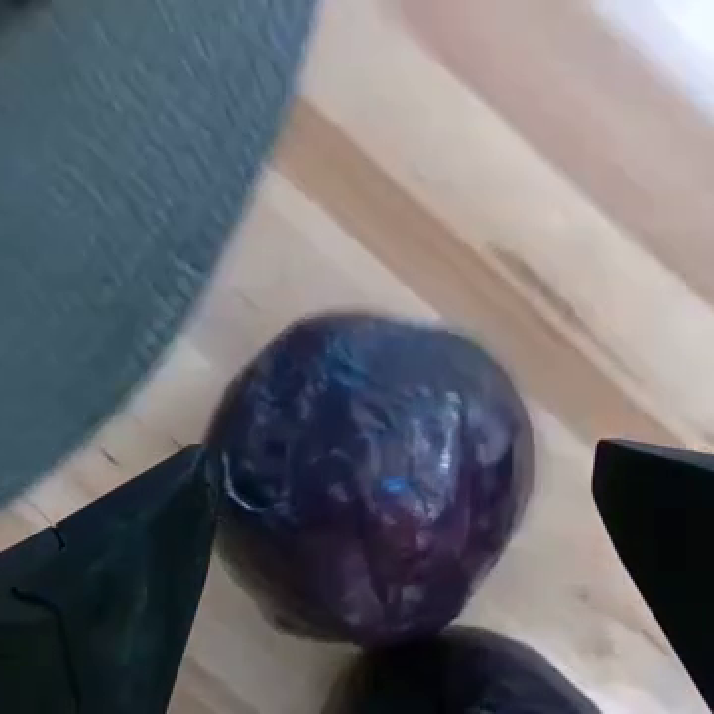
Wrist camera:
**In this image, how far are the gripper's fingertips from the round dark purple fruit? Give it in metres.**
0.010m away.

